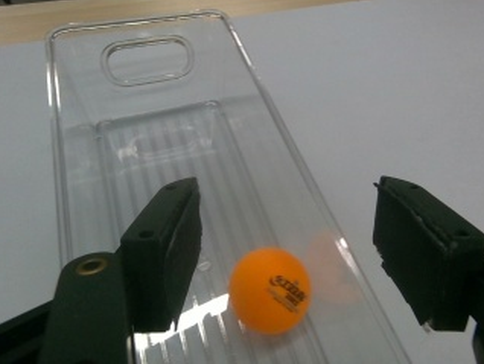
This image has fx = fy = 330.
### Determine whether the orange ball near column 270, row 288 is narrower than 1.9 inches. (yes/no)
yes

